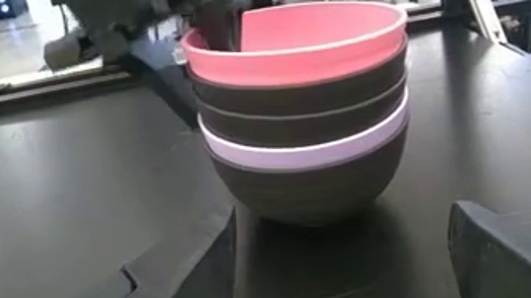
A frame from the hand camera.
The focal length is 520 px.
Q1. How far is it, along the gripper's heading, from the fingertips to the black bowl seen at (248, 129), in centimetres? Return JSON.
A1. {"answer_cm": 18.9}

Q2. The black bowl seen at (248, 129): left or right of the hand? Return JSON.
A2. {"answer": "left"}

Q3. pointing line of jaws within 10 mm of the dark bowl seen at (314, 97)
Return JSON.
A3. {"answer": false}

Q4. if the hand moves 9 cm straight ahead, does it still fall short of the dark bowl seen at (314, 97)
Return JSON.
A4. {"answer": true}

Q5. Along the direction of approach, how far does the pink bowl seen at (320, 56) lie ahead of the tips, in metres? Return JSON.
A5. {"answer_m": 0.183}

